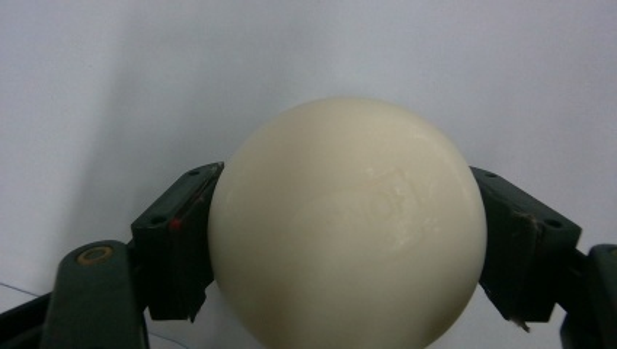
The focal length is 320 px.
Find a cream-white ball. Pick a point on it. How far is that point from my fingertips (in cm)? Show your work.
Where the fingertips would meet: at (335, 195), depth ~ 11.4 cm
Cream-white ball: at (348, 227), depth ~ 6.5 cm
Forward = object depth - fingertip depth = 6.5 - 11.4 = -4.9 cm
Right of the fingertips ~ -0.1 cm
Down from the fingertips ~ 0.3 cm
Distance = sqrt(forward**2 + right**2 + down**2) = sqrt((-4.9)**2 + (-0.1)**2 + 0.3**2) = 4.9 cm
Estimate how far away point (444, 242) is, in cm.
6.7
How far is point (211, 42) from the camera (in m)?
0.110
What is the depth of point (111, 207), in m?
0.109
